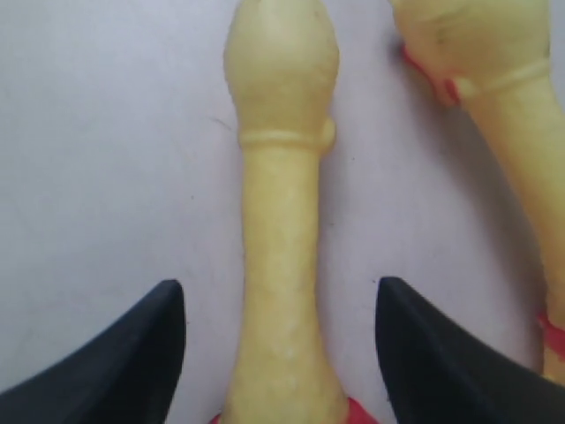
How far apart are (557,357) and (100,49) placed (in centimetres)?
20.5

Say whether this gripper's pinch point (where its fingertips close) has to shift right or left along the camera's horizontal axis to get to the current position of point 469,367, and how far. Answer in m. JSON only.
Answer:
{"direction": "right", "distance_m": 0.032}

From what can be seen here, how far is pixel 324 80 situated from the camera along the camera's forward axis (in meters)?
0.132

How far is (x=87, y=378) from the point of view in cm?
7.3

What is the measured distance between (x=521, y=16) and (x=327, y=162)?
0.273 ft

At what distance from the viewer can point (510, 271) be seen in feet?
0.596

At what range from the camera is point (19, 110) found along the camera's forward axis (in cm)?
17.3

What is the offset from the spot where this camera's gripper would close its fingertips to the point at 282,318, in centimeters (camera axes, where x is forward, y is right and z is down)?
(0.3, 0.1, 0.3)

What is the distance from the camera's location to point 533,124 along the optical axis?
144 mm

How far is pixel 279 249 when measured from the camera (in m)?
0.128

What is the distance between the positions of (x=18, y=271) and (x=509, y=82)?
0.186m

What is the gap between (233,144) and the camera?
0.179 m

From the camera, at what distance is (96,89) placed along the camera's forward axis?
177 millimetres

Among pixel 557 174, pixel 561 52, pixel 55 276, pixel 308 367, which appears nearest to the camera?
pixel 308 367

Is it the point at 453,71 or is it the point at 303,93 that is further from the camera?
the point at 453,71

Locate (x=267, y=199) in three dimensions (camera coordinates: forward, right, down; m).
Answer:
(0.131, -0.004, 0.002)

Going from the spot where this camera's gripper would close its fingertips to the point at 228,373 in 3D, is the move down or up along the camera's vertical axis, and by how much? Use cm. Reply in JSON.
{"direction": "down", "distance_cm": 3.5}

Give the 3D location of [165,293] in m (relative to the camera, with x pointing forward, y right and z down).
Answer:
(0.106, -0.028, 0.024)

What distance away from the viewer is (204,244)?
171 mm

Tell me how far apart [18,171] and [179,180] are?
0.200 feet

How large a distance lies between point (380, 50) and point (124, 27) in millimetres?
110

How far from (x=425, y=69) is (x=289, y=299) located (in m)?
0.107

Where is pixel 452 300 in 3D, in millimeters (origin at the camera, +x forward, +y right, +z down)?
(178, 70, 43)

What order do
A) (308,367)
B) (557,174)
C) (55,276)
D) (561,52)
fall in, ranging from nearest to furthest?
(308,367) → (557,174) → (55,276) → (561,52)

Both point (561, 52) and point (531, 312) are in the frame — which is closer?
point (531, 312)

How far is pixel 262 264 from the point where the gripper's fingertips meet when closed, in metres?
0.014
